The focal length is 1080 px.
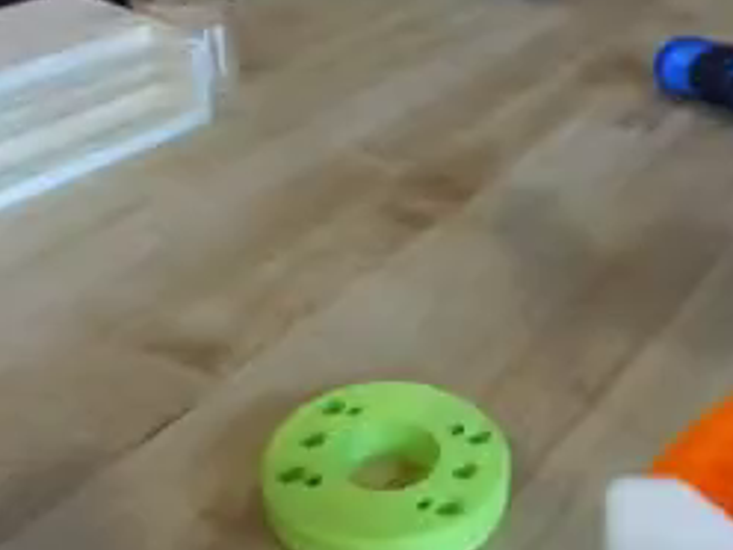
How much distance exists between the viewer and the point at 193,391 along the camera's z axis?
0.463 m

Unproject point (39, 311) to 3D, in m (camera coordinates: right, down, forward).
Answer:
(-0.145, 0.018, 0.519)

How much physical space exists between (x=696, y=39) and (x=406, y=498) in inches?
18.14

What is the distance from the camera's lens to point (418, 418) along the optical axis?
408 mm

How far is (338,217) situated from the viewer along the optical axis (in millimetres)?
584

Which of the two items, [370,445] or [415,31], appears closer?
[370,445]

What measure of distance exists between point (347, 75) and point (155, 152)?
157mm

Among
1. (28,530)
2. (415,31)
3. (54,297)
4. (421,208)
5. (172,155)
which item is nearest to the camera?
(28,530)

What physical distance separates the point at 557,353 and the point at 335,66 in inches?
13.84

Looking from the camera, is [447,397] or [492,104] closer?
[447,397]

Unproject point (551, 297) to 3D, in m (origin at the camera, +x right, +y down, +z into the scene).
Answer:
(0.089, 0.010, 0.515)

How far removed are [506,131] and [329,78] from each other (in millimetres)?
135

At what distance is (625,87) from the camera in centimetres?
73.2

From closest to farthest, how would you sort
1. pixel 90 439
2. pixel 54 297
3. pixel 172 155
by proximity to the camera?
1. pixel 90 439
2. pixel 54 297
3. pixel 172 155

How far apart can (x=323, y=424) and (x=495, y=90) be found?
1.239 ft

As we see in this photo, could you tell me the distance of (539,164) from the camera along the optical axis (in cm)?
63.4

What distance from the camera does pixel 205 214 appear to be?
1.936 ft

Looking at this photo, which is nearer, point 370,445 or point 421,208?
point 370,445

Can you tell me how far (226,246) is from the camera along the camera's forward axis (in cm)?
56.3

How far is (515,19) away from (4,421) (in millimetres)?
532

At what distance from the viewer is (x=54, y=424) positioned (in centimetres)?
45.1

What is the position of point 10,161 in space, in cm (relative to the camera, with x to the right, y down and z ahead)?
(-18.2, -5.8, 61.0)

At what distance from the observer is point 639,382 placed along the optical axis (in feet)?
1.496
